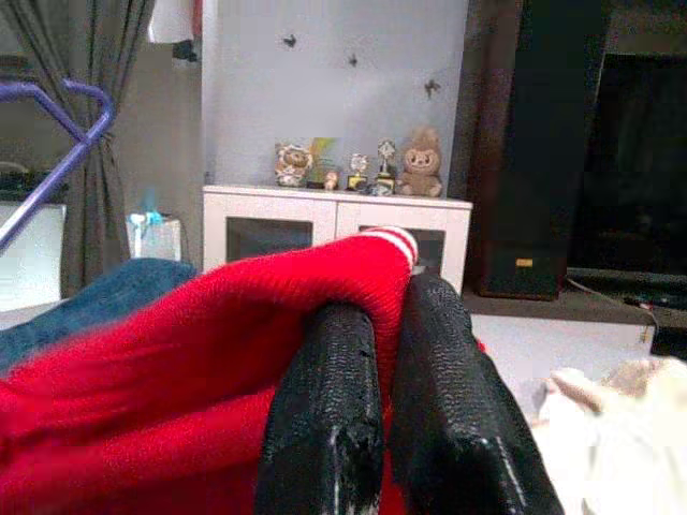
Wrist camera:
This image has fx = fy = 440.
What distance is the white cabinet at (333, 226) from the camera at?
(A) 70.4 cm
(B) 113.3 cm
B
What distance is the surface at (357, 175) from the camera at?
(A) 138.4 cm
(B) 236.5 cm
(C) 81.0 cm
A
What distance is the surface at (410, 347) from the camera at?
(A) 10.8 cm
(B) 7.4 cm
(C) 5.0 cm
B
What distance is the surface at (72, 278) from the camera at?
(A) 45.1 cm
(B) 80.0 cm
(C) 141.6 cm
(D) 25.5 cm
C
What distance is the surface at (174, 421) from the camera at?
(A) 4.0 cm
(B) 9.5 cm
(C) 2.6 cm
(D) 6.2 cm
B
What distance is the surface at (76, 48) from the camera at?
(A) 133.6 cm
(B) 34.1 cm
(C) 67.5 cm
A
